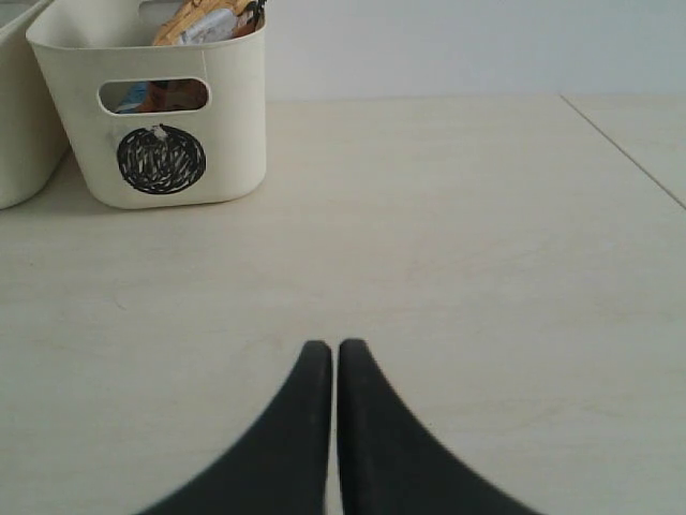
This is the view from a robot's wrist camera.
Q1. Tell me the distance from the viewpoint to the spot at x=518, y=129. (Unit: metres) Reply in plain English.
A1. From the viewpoint of this photo, the spot at x=518, y=129 is 0.60 m away.

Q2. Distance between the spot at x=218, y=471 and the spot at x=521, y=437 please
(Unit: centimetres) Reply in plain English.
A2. The estimated distance from the spot at x=521, y=437 to the spot at x=218, y=471 is 26 cm.

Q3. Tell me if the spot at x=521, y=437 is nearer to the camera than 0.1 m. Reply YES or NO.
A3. NO

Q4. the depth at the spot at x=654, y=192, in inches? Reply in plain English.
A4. The spot at x=654, y=192 is at a depth of 19 in.

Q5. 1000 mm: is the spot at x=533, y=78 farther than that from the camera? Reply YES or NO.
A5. NO

